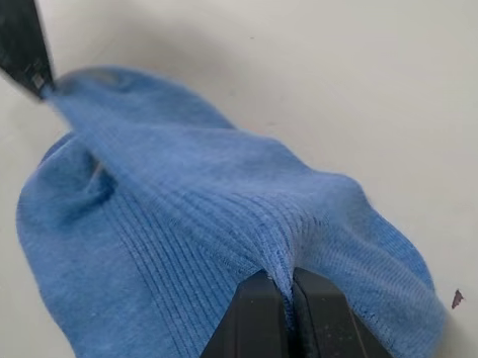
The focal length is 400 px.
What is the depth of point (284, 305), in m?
0.075
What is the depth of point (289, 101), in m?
0.196
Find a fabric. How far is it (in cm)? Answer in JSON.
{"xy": [159, 205], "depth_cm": 13.0}
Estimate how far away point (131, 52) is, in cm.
25.3
